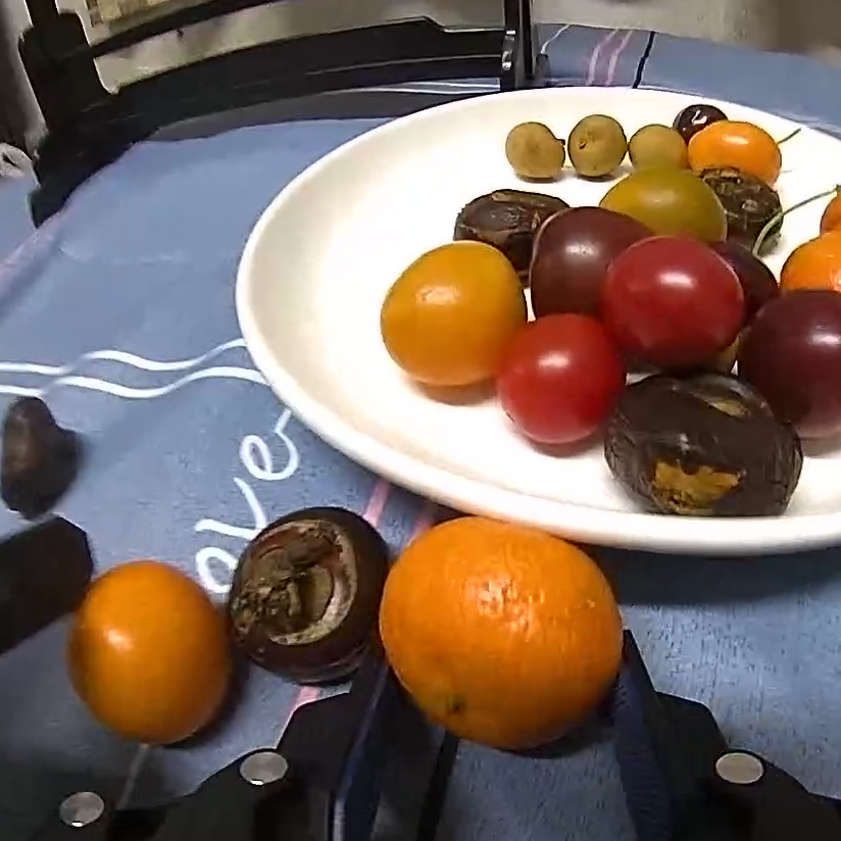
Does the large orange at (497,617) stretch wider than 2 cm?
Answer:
Yep
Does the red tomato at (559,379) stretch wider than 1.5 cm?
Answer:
Yep
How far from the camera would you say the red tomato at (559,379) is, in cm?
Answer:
Approximately 13.6 cm
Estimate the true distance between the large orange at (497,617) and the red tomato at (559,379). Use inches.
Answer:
Approximately 2.4 in
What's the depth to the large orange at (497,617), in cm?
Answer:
Approximately 9.7 cm
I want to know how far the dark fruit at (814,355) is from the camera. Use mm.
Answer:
Approximately 126 mm
